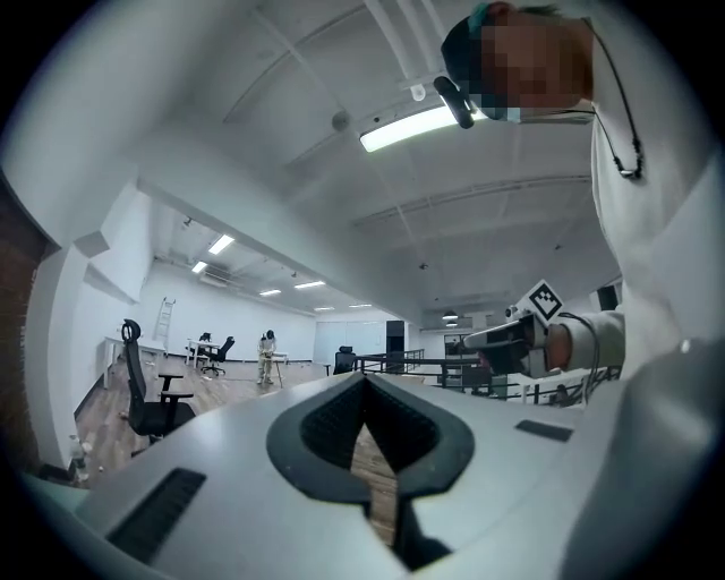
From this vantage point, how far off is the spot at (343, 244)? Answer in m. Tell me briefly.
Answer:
The z-distance from the camera to the spot at (343, 244) is 2.75 m.
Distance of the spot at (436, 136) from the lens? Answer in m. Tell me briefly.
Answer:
Seen from the camera, the spot at (436, 136) lies at a depth of 1.51 m.
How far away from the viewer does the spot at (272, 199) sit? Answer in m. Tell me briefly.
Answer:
The range from the camera to the spot at (272, 199) is 1.66 m.
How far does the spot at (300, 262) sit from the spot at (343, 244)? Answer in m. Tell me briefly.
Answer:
The Euclidean distance from the spot at (343, 244) to the spot at (300, 262) measures 0.97 m.
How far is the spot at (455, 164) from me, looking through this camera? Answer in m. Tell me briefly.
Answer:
The camera sees the spot at (455, 164) at a depth of 1.81 m.
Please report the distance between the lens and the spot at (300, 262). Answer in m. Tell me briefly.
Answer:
From where the picture was taken, the spot at (300, 262) is about 1.99 m away.
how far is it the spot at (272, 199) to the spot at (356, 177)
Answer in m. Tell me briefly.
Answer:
The spot at (272, 199) and the spot at (356, 177) are 1.16 m apart.
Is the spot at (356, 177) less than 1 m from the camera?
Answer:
no
